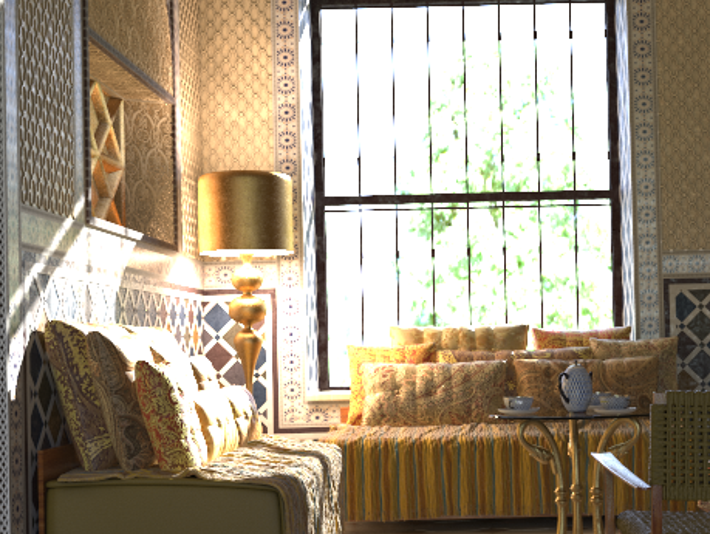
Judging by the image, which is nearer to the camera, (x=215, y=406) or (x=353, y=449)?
(x=215, y=406)

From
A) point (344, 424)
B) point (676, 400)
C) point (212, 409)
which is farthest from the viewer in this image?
point (344, 424)

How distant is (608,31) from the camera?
12.6 m

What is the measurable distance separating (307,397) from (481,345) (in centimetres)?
156

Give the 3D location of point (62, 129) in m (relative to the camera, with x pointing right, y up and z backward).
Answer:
(-1.64, 0.77, -7.92)

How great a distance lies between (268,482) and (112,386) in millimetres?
1005

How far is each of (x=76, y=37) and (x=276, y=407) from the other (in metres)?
4.38

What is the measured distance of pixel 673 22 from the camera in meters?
11.6

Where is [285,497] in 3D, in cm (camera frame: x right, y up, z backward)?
(-35, -118, -701)

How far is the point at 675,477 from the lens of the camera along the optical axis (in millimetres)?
5094

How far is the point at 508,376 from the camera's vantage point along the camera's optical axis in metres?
11.0

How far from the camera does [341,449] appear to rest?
982 cm

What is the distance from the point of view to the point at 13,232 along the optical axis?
7.04 m

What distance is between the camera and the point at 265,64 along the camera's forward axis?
1188 centimetres

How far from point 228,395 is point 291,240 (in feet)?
7.70

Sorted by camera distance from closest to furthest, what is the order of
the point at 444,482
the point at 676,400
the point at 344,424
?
1. the point at 676,400
2. the point at 444,482
3. the point at 344,424

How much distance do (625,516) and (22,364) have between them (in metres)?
3.19

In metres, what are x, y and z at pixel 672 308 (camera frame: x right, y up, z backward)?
(2.69, -0.35, -11.46)

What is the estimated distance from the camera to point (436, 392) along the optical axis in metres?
10.8

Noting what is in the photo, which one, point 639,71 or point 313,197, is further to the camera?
point 313,197

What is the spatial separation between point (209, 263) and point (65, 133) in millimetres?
3915

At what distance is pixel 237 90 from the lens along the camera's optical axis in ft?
39.0

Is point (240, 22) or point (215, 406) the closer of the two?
point (215, 406)
